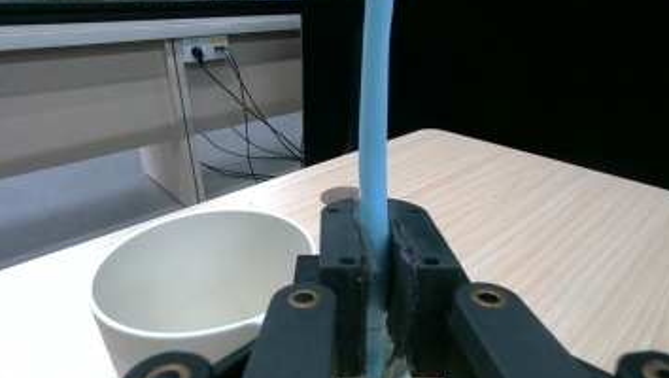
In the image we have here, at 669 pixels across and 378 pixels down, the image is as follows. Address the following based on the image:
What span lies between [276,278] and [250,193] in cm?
24.0

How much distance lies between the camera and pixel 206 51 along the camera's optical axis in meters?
1.377

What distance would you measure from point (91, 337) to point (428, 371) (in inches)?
8.88

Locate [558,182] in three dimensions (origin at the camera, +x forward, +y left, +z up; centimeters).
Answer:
(41.6, -22.9, 0.7)

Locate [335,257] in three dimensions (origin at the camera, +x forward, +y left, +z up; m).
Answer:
(0.080, 0.000, -0.014)

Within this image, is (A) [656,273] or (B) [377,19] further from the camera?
(A) [656,273]

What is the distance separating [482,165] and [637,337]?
0.836 ft

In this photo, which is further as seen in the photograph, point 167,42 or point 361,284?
point 167,42

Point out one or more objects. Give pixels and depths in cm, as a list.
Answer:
- light blue stick [375, 110]: 9.1 cm

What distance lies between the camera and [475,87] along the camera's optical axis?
44.09 inches

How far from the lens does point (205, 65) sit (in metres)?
1.395

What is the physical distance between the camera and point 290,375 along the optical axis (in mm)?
52

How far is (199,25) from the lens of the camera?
1.302 metres

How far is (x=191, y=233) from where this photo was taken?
16.4cm

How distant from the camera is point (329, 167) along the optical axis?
46.2 cm

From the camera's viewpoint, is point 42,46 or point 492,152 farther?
point 42,46

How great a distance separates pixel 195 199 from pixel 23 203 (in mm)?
767

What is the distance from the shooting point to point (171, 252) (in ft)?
0.534
